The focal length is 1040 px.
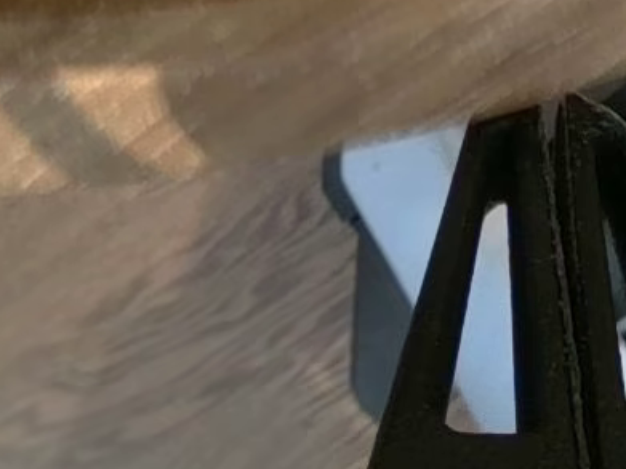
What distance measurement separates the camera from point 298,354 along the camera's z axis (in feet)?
2.928

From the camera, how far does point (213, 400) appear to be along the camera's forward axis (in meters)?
0.916

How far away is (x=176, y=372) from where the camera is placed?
902 mm

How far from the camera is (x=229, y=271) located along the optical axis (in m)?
0.856

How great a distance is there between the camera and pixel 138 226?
83.9cm

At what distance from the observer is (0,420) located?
93.3cm

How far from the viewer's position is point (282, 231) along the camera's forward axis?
0.837 metres

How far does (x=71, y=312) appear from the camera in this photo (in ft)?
2.882
